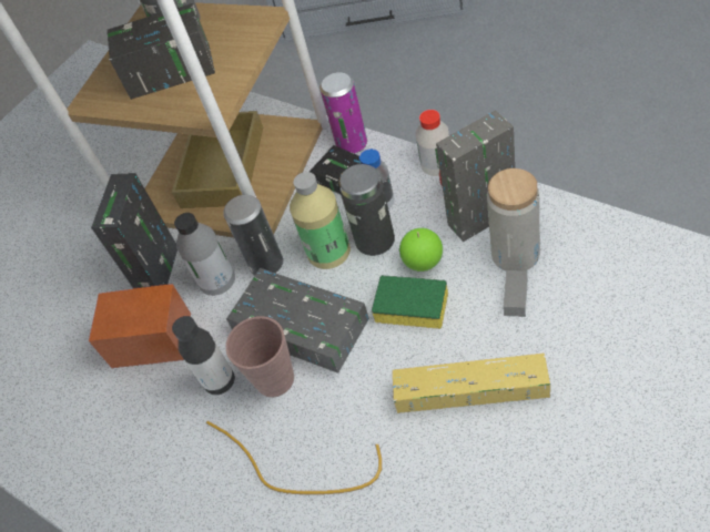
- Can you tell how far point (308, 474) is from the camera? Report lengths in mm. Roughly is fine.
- approximately 1010 millimeters
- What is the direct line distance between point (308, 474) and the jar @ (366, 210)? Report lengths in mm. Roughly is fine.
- approximately 357 millimeters
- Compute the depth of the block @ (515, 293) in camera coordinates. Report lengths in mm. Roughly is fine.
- approximately 1086 millimeters
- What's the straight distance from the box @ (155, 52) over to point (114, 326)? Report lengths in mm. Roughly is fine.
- approximately 372 millimeters
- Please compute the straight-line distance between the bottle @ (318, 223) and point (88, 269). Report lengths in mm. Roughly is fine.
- approximately 413 millimeters
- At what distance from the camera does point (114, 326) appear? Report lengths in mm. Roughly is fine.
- approximately 1106 millimeters
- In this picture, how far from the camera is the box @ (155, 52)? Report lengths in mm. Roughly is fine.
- approximately 1081 millimeters
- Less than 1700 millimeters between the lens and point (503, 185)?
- yes
